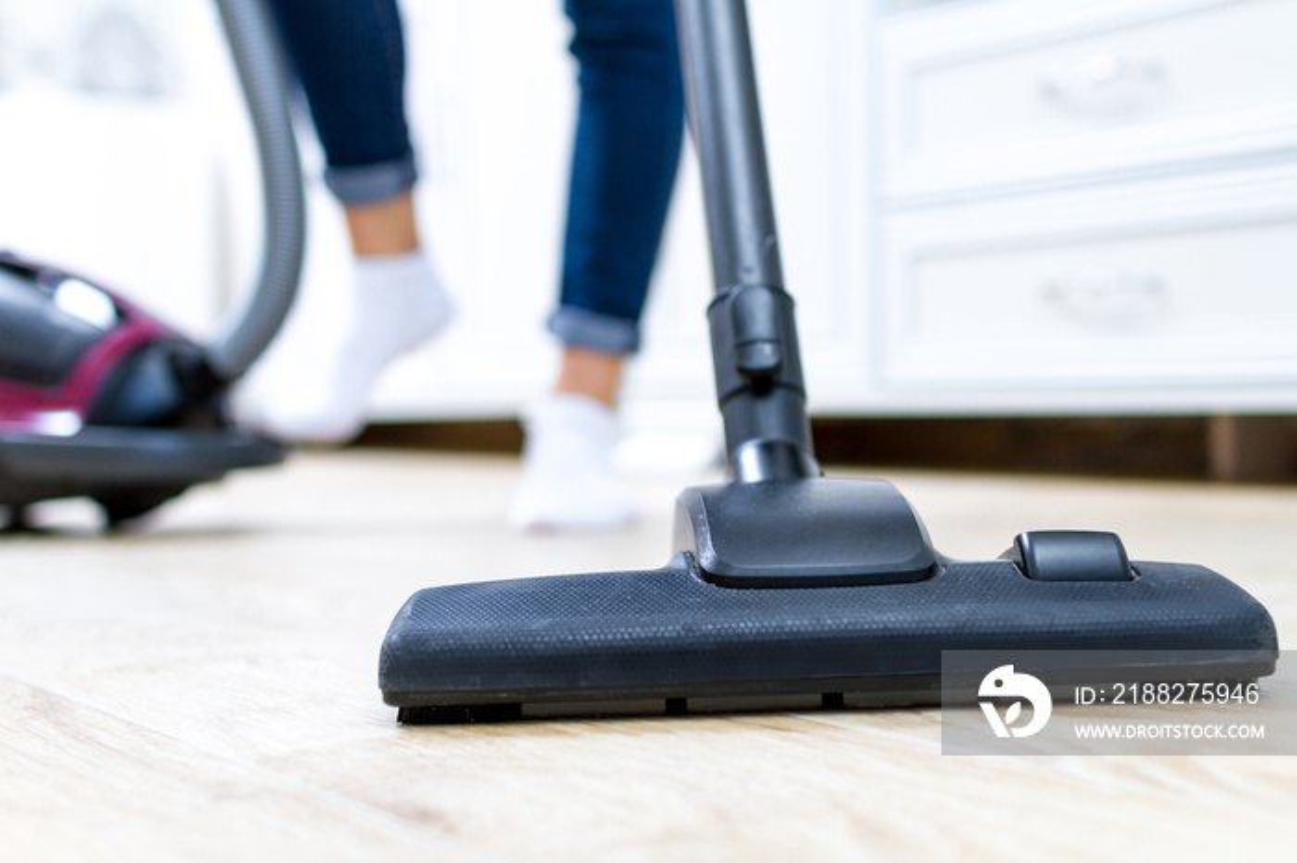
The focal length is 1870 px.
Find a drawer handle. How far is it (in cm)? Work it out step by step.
Position in the image: (1105, 86)
Edges: (1042, 89), (1164, 82)
Apparent size = √((1164 − 1042)² + (89 − 82)²) = 122 px
True size ≈ 12.3 cm
Distance from the camera = focal length × true size ÷ apparent size = 1870 × 12.3 ÷ 122 = 188.5 cm
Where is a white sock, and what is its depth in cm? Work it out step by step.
Position in the image: (356, 352)
Edges: (280, 437), (430, 267)
Apparent size = √((430 − 280)² + (437 − 267)²) = 227 px
True size ≈ 20.5 cm
Distance from the camera = focal length × true size ÷ apparent size = 1870 × 20.5 ÷ 227 = 168.9 cm
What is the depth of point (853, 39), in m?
2.12
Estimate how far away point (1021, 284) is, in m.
1.97
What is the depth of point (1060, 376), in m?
1.94
